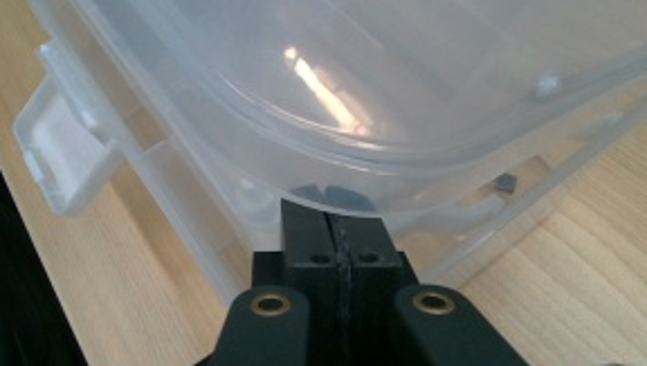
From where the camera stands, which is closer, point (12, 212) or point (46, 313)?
point (46, 313)

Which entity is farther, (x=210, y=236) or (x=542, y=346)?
(x=542, y=346)

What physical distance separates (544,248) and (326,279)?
212 mm

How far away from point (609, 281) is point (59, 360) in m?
0.300

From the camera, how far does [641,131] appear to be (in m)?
0.287

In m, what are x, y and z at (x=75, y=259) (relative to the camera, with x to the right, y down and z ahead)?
(-0.144, 0.044, 0.270)

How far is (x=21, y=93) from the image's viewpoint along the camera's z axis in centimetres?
33.6

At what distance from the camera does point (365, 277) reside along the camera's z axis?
78 mm

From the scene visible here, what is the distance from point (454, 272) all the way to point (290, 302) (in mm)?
196

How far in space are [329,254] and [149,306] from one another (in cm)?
20.4

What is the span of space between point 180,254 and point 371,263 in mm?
211

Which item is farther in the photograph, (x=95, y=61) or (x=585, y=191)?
(x=585, y=191)

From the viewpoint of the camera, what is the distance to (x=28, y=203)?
0.291 meters

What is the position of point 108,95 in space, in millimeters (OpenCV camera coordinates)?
(-89, -36, 196)

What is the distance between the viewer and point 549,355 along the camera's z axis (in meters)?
0.233

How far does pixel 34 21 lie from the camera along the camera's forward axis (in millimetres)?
372

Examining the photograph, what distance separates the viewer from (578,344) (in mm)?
234

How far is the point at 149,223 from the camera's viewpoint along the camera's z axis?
0.280 m

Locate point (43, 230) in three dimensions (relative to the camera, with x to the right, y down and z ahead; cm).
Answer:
(-16.9, 2.9, 28.1)

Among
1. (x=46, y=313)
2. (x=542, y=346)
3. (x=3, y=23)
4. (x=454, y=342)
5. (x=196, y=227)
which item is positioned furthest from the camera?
(x=3, y=23)

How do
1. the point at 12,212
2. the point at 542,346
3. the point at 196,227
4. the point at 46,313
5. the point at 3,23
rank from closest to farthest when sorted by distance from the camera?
the point at 196,227
the point at 542,346
the point at 46,313
the point at 12,212
the point at 3,23

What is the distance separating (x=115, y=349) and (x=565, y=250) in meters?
0.236

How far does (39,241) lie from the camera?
27.7 cm
